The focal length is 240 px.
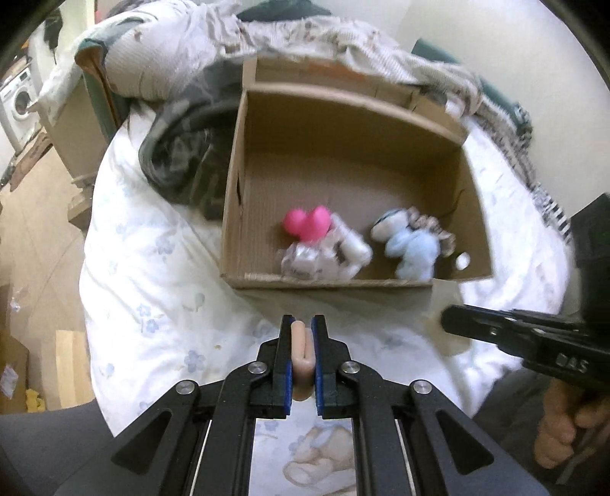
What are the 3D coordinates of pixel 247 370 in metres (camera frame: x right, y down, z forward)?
(-0.020, 0.041, 0.078)

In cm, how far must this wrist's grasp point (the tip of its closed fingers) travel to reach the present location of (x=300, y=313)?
10.8

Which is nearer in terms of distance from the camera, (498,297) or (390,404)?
(390,404)

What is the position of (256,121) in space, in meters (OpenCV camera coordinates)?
(-0.052, -0.154, 0.225)

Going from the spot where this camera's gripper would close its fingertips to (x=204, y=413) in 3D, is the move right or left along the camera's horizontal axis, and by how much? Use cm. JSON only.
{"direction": "left", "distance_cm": 3.3}

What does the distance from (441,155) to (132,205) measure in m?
0.433

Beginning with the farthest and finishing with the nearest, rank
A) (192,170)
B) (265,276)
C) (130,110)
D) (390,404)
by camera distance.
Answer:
(130,110) → (192,170) → (265,276) → (390,404)

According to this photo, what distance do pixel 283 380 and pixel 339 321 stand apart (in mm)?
172

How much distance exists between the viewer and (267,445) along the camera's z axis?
0.551ft

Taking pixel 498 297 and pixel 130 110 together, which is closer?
pixel 498 297

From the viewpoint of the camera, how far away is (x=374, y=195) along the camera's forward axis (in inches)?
11.99

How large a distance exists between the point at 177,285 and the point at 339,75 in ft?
1.321

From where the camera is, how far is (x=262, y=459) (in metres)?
0.160

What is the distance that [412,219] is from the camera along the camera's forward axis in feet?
0.881

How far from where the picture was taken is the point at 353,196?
0.297m

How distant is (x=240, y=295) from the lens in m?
0.229

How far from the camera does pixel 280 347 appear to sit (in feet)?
0.298

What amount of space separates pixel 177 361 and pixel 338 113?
304 millimetres

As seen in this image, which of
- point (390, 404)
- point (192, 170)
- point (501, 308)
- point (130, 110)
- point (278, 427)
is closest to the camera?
point (390, 404)

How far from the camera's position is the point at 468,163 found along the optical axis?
9.17 inches

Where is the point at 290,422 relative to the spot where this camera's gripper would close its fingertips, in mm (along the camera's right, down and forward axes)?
(-11, 120, 54)

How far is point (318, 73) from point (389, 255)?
319mm

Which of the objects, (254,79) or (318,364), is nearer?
(318,364)

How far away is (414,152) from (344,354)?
11.58 inches

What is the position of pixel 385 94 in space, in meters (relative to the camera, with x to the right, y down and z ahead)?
(0.151, -0.303, 0.332)

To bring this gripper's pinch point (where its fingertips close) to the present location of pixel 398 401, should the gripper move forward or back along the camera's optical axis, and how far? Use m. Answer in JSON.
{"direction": "back", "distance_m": 0.066}

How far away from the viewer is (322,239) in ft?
0.763
